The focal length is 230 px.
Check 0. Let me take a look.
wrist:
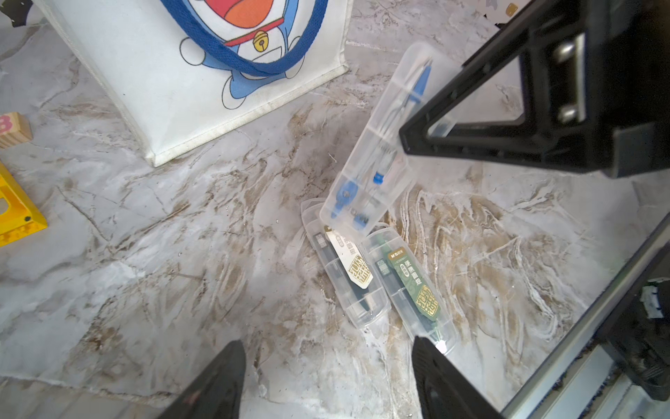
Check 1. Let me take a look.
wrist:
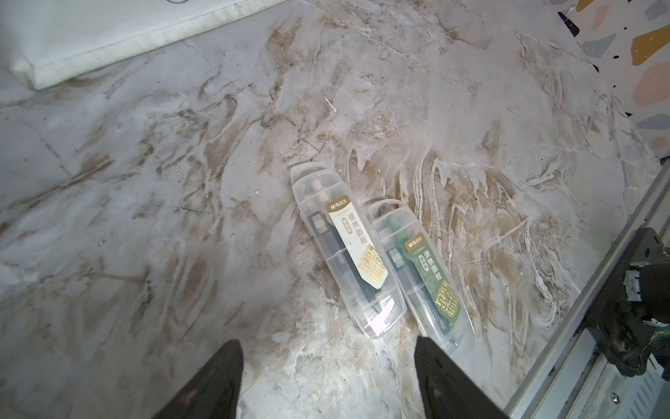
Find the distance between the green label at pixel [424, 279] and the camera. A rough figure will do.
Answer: It's 20cm away.
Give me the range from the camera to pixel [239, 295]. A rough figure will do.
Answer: About 17cm from the camera.
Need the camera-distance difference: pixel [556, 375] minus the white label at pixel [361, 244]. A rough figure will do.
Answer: My estimate is 5cm.
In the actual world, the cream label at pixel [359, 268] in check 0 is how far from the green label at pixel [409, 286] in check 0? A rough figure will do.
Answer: Somewhere around 5cm.
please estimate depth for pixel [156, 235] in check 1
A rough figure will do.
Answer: Somewhere near 16cm.
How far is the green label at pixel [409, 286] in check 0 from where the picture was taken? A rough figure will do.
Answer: Roughly 24cm.
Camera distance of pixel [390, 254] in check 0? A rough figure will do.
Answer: The camera is 25cm from pixel [390, 254] in check 0.
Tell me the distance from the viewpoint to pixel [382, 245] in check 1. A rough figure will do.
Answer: The camera is 19cm from pixel [382, 245] in check 1.
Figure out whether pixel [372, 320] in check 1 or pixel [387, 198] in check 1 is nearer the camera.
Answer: Pixel [372, 320] in check 1 is nearer.
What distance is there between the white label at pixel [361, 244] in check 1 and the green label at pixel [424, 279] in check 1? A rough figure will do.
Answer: Around 6cm, point to point.
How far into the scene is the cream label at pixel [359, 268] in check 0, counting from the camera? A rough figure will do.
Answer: 24cm.
